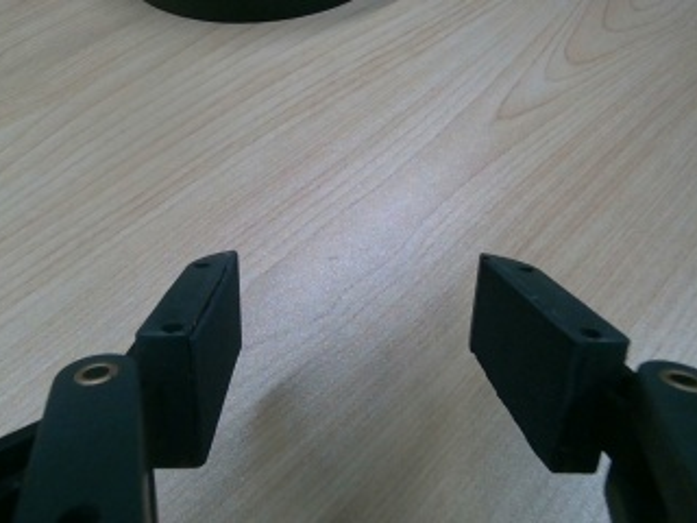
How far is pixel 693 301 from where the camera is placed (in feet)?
0.45

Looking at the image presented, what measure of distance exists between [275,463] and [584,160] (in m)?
0.14

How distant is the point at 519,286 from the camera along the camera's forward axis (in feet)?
0.28

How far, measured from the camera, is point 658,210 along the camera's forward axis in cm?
15.3

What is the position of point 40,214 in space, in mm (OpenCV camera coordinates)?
(-102, -15, 148)

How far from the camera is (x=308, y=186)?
0.515 ft

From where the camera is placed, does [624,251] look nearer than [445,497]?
No

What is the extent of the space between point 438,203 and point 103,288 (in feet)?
0.35

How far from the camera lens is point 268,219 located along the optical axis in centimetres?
14.9

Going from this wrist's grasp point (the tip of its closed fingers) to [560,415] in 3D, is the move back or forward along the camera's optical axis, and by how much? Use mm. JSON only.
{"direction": "back", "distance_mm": 40}

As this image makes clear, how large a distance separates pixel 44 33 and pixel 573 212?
232 mm

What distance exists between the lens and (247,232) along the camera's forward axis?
146mm

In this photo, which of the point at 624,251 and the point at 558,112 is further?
the point at 558,112

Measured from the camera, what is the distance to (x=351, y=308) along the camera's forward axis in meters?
0.13

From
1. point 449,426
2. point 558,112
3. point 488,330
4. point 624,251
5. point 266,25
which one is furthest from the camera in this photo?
point 266,25

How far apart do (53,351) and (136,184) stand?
0.06 meters

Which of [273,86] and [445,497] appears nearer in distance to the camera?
[445,497]

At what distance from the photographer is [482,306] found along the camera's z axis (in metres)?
0.10

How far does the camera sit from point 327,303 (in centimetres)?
13.3

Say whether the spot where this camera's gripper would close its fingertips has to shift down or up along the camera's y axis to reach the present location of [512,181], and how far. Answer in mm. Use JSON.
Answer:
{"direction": "up", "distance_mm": 34}

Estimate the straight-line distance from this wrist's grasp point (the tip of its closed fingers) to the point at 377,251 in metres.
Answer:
0.03

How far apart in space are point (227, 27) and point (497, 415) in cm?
19.0

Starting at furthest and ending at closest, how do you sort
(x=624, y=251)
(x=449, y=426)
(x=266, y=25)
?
(x=266, y=25), (x=624, y=251), (x=449, y=426)

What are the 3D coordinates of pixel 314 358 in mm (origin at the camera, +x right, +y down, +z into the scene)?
(-9, 26, 125)

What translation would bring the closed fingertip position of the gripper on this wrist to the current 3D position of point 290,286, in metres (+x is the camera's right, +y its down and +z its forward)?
(-0.017, 0.000, 0.023)

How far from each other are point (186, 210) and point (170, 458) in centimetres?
9.6

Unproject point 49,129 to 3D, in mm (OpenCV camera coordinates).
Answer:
(-114, -50, 170)
